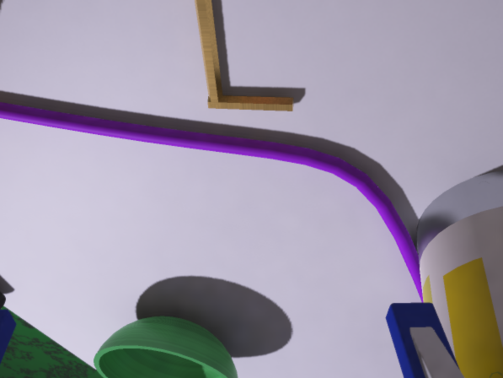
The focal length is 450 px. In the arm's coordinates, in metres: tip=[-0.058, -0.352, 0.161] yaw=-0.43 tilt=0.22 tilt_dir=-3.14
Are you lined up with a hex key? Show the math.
Hex key: pixel (215, 74)
Going straight down, the gripper lands at: (241, 159)
Error right in the picture ≈ -0.007 m
Error up in the picture ≈ 0.034 m
Picture right, in the arm's axes = (cos(yaw), sin(yaw)) = (cos(-0.43), sin(-0.43)) = (0.909, -0.417)
Picture up, in the arm's axes = (-sin(yaw), cos(yaw)) = (0.417, 0.909)
Move = error right · picture right + error up · picture up = -0.007 · (0.909, -0.417) + 0.034 · (0.417, 0.909) = (0.008, 0.034) m
Goal = tip + move = (-0.058, -0.352) + (0.008, 0.034) = (-0.050, -0.318) m
Length of the move = √(0.008² + 0.034²) = 0.035 m
Lined up (within 0.02 m)? 0.035 ≥ 0.02, so no
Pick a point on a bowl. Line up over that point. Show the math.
Bowl: pixel (168, 369)
Going straight down, the gripper lands at: (241, 159)
Error right in the picture ≈ -0.044 m
Error up in the picture ≈ -0.170 m
Picture right, in the arm's axes = (cos(yaw), sin(yaw)) = (cos(-0.43), sin(-0.43)) = (0.909, -0.417)
Picture up, in the arm's axes = (-sin(yaw), cos(yaw)) = (0.417, 0.909)
Move = error right · picture right + error up · picture up = -0.044 · (0.909, -0.417) + (-0.170) · (0.417, 0.909) = (-0.111, -0.136) m
Goal = tip + move = (-0.058, -0.352) + (-0.111, -0.136) = (-0.169, -0.488) m
Length of the move = √((-0.111)² + (-0.136)²) = 0.176 m
Already lined up (within 0.02 m)? 0.176 ≥ 0.02, so no
